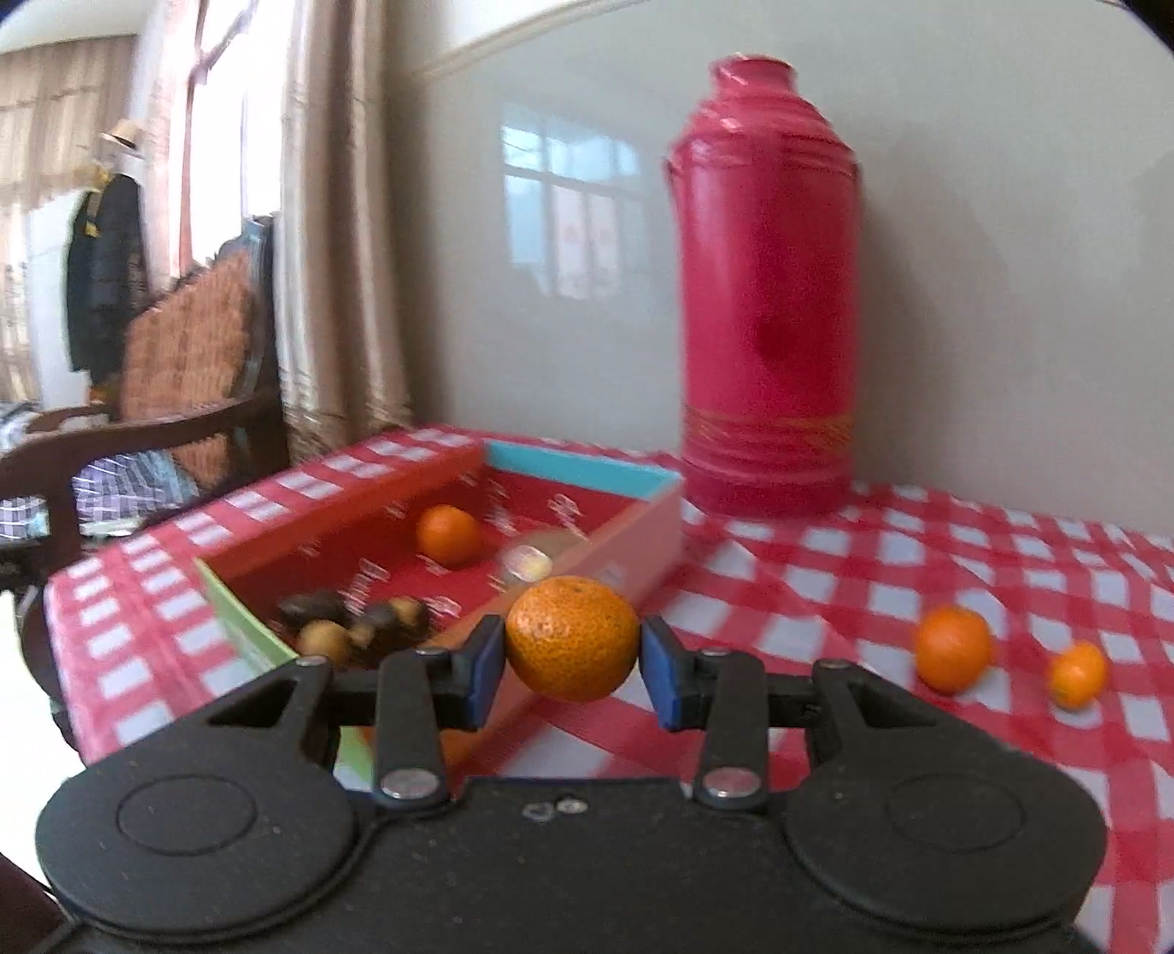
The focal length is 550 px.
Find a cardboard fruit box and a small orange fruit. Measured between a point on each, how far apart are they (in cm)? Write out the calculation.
Cardboard fruit box: at (352, 544), depth ≈ 32.8 cm
Small orange fruit: at (572, 634), depth ≈ 11.9 cm
Gap across the image ≈ 14.0 cm
Depth gap = 32.8 - 11.9 = 20.9 cm
Total distance = sqrt(gap across the image^2 + depth gap^2) = sqrt(14.0^2 + 20.9^2) = 25.2 cm
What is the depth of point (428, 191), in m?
0.68
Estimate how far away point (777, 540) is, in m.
0.36
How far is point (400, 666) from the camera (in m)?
0.09
